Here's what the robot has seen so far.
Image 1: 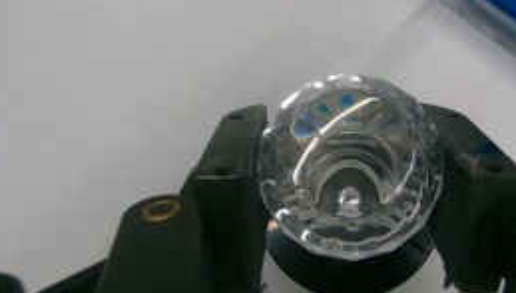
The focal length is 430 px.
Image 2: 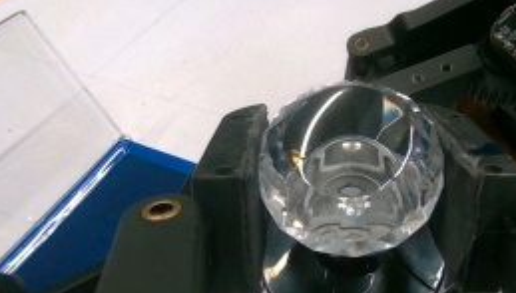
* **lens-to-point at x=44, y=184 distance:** 278 millimetres.
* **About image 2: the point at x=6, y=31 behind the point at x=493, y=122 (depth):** 75 millimetres.
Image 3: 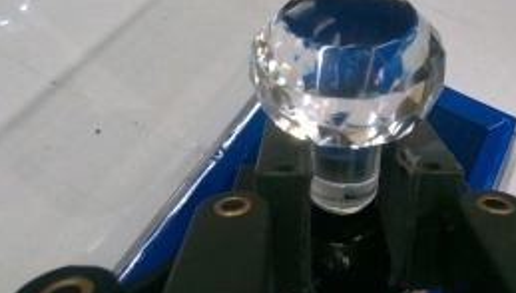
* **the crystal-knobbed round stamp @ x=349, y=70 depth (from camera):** 80 millimetres.
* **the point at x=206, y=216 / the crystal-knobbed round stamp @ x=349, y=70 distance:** 37 millimetres.
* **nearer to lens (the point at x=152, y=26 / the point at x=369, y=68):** The point at x=369, y=68.
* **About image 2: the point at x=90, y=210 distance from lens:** 243 millimetres.
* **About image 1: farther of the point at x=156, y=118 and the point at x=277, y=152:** The point at x=156, y=118.
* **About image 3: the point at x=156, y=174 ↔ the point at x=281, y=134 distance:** 76 millimetres.
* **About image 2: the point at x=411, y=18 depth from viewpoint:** 157 millimetres.
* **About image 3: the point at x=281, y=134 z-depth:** 92 millimetres.
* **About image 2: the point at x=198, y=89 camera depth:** 332 millimetres.
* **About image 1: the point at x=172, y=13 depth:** 183 millimetres.
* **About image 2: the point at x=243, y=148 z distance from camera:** 90 millimetres.
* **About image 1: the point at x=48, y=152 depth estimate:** 172 millimetres.
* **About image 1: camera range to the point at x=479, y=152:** 80 millimetres.
